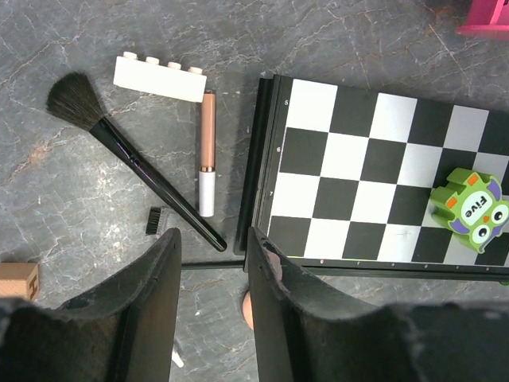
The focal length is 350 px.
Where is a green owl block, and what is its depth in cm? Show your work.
Pixel: (473, 212)
Edge pixels: (451, 229), (497, 180)
Span in the image = √((497 - 451)² + (229 - 180)²) = 67 px
Real span ≈ 5.5 cm
Depth = focal length × real span / span in the image = 350 × 5.5 / 67 = 28.7 cm
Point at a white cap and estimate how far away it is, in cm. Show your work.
Pixel: (206, 177)
Edge pixels: (207, 172), (207, 216)
Span in the image = 216 - 172 = 44 px
Real span ≈ 3.8 cm
Depth = focal length × real span / span in the image = 350 × 3.8 / 44 = 30.2 cm
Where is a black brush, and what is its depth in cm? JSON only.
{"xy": [72, 105], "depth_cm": 25.1}
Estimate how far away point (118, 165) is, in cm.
28.3
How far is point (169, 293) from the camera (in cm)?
10.6
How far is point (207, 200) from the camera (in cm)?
29.1
